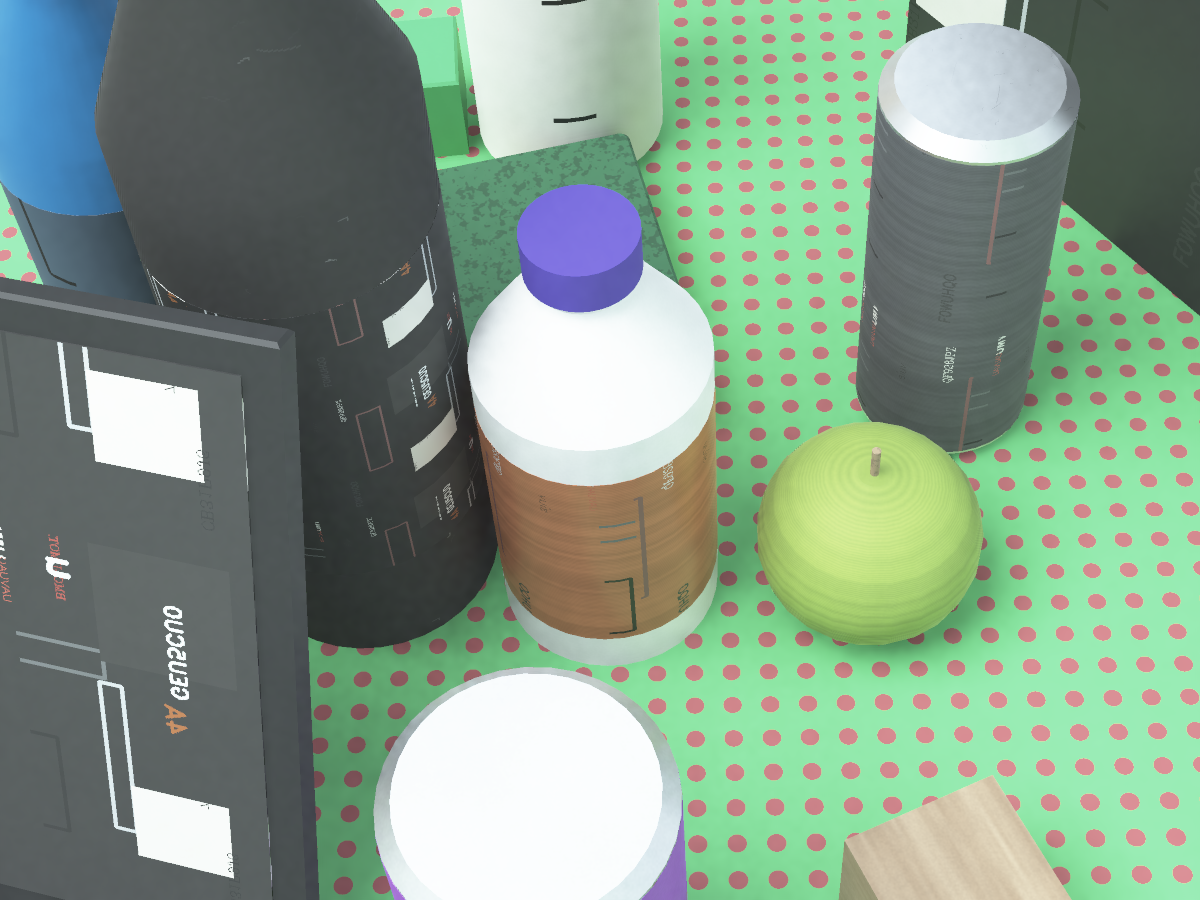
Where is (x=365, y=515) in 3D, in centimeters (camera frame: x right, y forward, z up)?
(-6.3, 53.3, -1.8)

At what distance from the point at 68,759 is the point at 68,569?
60 mm

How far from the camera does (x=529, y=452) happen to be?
0.501 meters

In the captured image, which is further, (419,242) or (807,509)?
(807,509)

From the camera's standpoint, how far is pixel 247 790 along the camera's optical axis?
0.481 m

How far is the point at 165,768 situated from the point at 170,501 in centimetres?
8.1

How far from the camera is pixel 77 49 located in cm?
50.5

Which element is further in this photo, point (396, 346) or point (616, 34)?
point (616, 34)

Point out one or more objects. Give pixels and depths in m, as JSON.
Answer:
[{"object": "bottle", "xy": [598, 435], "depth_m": 0.492}]

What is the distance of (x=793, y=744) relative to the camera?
559 millimetres

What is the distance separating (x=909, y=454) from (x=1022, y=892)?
12.5cm

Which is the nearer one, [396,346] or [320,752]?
[396,346]

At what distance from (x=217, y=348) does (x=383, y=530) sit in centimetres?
13.5

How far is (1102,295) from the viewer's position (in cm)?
65.1

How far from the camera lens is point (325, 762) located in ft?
1.851

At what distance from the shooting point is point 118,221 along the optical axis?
53.7cm

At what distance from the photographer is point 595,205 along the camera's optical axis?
0.480 metres

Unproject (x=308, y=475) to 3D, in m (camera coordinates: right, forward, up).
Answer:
(-0.076, 0.516, -0.007)
